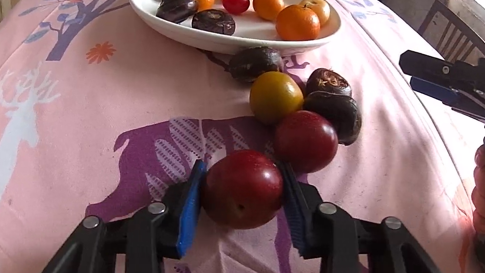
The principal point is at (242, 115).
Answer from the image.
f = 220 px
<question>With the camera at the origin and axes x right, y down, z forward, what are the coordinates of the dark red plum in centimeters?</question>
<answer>(0.1, 3.2, 8.9)</answer>
